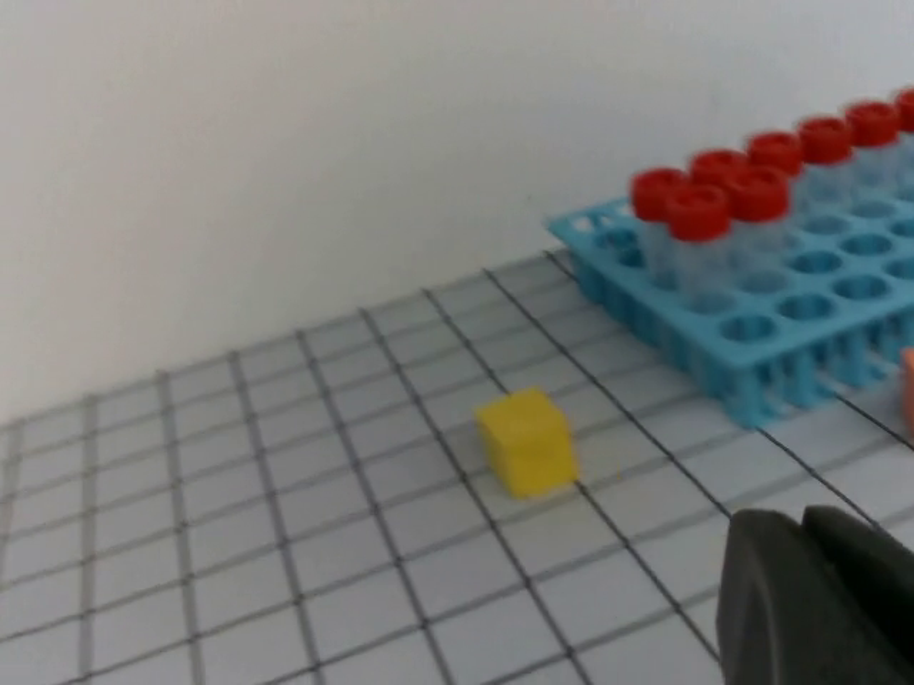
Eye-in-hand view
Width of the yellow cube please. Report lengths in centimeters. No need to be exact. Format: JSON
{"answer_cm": 4}
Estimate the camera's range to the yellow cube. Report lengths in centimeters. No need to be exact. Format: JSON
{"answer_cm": 41}
